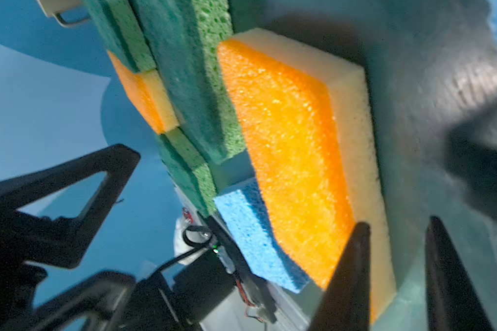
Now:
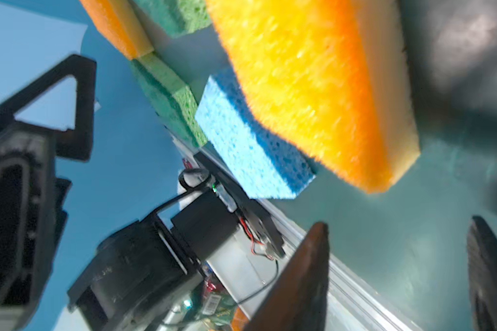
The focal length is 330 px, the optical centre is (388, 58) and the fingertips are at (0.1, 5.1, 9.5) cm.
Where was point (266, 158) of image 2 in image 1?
[277, 258]
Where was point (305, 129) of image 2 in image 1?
[312, 261]
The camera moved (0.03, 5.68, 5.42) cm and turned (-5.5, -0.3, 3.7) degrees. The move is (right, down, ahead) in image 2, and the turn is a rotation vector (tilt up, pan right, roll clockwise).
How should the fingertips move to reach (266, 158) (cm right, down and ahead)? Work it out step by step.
Match in image 1: (277, 258)
Lens distortion: small, but non-square pixels can throw off triangulation
Depth ≈ 17.8 cm
Right of the camera ≈ -6.6 cm
Down from the camera ≈ 5.0 cm
Offset = (right, down, depth) - fingertips = (-6.6, 5.0, 17.8) - (0.1, 5.1, 9.5) = (-6.7, -0.1, 8.3) cm
Between the fingers? no
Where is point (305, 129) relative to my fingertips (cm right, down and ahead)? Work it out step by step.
Match in image 1: (312, 261)
Lens distortion: small, but non-square pixels can throw off triangulation
Depth ≈ 9.5 cm
Right of the camera ≈ -2.4 cm
Down from the camera ≈ 1.9 cm
Offset = (right, down, depth) - fingertips = (-2.4, 1.9, 9.5) - (0.1, 5.1, 9.5) = (-2.5, -3.2, 0.0) cm
Between the fingers? no
